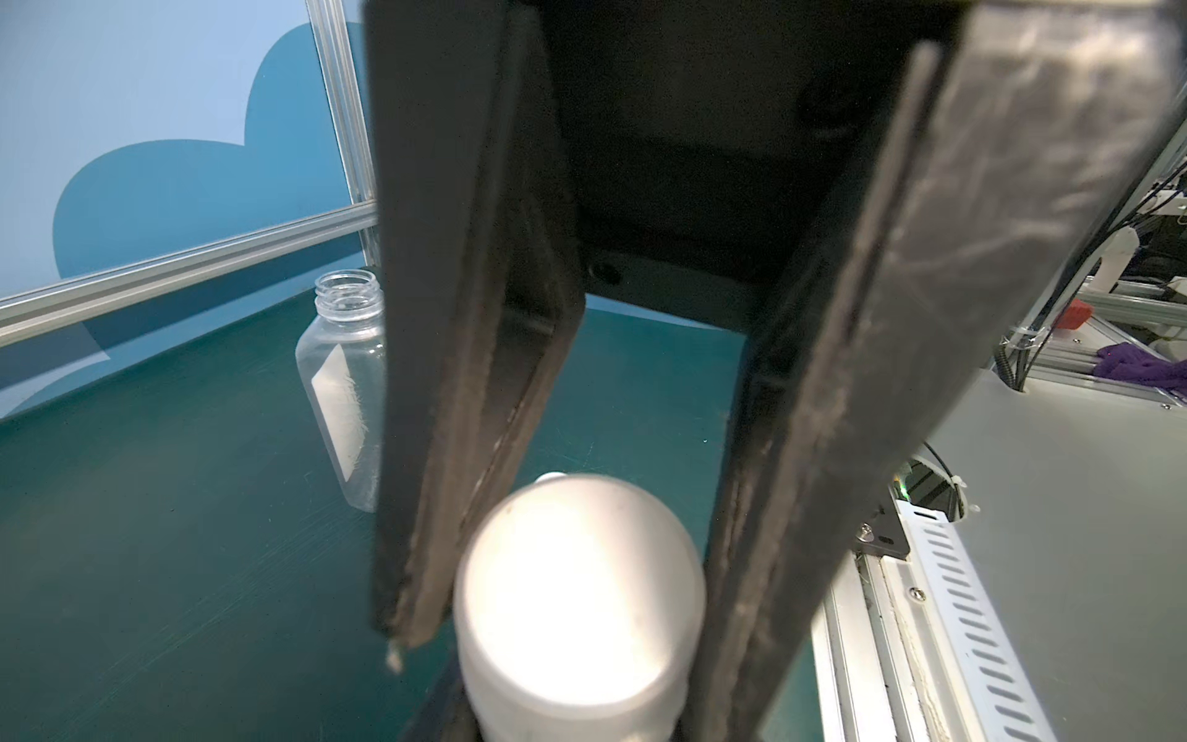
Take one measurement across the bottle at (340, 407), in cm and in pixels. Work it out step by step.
Actual size ≈ 13.5 cm
Opposite edges: (340, 270), (340, 483)
Size in the image = 483 - 270 = 213 px
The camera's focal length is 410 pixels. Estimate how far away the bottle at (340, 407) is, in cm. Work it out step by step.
Depth = focal length · actual size / size in the image = 410 · 13.5 / 213 = 26.0 cm
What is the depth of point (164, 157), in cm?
45.5
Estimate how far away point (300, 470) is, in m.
0.338
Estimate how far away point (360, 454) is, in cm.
28.1
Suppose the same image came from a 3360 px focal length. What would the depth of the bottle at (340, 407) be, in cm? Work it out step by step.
Depth = focal length · actual size / size in the image = 3360 · 13.5 / 213 = 213.0 cm
